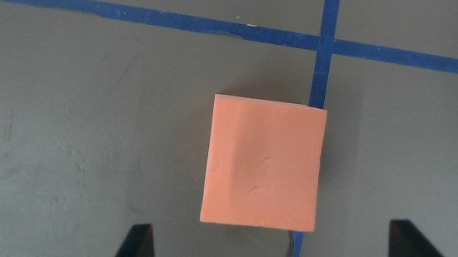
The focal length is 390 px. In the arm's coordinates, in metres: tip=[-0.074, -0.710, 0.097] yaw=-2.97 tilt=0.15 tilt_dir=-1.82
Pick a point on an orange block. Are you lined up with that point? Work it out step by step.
Orange block: pixel (265, 149)
Where the gripper would land: (260, 209)
Offset right in the picture ≈ 0.003 m
Offset up in the picture ≈ 0.030 m
Picture right, in the arm's axes = (cos(yaw), sin(yaw)) = (cos(-2.97), sin(-2.97)) = (-0.985, -0.171)
Picture up, in the arm's axes = (-sin(yaw), cos(yaw)) = (0.171, -0.985)
Move = offset right · picture right + offset up · picture up = 0.003 · (-0.985, -0.171) + 0.030 · (0.171, -0.985) = (0.002, -0.030) m
New position = tip + move = (-0.074, -0.710) + (0.002, -0.030) = (-0.072, -0.740) m
Distance to move = √(0.002² + (-0.030)²) = 0.030 m
Lined up (within 0.02 m)? 0.030 ≥ 0.02, so no
